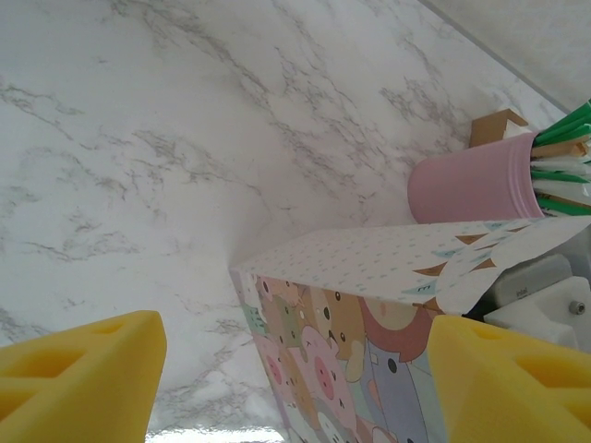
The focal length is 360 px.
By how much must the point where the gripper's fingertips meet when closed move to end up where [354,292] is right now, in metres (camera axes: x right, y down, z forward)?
(0.029, 0.006, 0.087)

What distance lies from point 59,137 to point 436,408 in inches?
12.85

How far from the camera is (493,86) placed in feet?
1.976

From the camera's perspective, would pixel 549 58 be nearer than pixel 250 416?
No

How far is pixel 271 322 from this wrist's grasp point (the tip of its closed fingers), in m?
0.216

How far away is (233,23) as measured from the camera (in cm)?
37.6

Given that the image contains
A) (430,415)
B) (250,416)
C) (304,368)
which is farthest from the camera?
(250,416)

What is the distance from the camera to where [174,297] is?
12.99 inches

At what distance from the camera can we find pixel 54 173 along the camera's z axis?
0.952 feet

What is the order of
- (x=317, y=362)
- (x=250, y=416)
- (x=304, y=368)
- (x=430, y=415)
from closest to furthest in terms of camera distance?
1. (x=430, y=415)
2. (x=317, y=362)
3. (x=304, y=368)
4. (x=250, y=416)

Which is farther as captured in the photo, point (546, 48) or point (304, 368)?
point (546, 48)

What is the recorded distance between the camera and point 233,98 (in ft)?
1.216

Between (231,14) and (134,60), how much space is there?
118mm

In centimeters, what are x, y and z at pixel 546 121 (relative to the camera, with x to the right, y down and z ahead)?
(48.3, -19.0, 68.2)

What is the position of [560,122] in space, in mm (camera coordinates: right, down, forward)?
(250, -92, 333)

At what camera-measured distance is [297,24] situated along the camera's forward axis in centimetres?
41.6

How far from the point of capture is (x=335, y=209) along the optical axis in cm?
42.4

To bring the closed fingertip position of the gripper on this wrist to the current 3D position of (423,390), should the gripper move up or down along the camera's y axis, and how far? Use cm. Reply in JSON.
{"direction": "down", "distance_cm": 4.5}

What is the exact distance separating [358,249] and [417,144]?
0.297 m

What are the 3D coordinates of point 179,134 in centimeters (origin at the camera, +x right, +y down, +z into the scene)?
(-10.9, -8.2, 34.2)

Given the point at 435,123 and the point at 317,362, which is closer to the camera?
the point at 317,362

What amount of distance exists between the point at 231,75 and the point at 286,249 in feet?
0.619

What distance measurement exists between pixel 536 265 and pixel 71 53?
1.193 ft

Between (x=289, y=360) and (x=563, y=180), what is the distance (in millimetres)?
293

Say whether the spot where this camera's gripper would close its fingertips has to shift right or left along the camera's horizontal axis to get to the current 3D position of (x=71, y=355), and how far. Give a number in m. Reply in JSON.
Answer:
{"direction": "left", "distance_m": 0.045}

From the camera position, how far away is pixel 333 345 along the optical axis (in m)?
0.218

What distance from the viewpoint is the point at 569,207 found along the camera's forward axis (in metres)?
0.336
